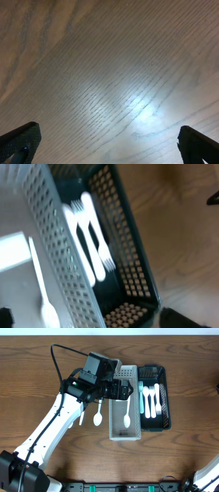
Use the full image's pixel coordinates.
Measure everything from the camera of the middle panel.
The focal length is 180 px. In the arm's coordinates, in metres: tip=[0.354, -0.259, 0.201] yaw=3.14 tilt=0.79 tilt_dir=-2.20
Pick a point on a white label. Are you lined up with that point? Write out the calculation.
White label: at (7, 250)
Where the gripper would land, going straight down: (16, 294)
Offset right in the image ≈ -0.018 m
Offset up in the image ≈ 0.068 m
Image right, in the arm's axes = (cos(yaw), sin(yaw)) = (cos(3.14), sin(3.14)) = (-1.000, 0.002)
Image up, in the arm's axes = (-sin(yaw), cos(yaw)) = (-0.002, -1.000)
Move = offset right × image right + offset up × image up = -0.018 × (-1.000, 0.002) + 0.068 × (-0.002, -1.000) = (0.018, -0.068) m
Goal = tip + move = (0.354, -0.259) + (0.018, -0.068) = (0.372, -0.327) m
Length of the move = √(0.018² + (-0.068)²) = 0.070 m
Lined up (within 0.02 m)? 0.070 ≥ 0.02, so no
